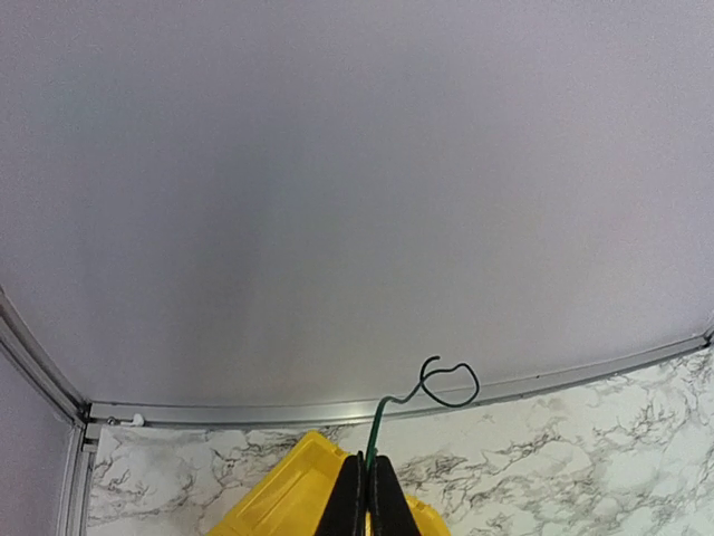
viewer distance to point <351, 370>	391 mm.
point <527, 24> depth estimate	176 mm.
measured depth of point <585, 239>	311 mm.
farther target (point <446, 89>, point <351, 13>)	Point <446, 89>.
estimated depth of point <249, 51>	171 mm.
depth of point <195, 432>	378 mm.
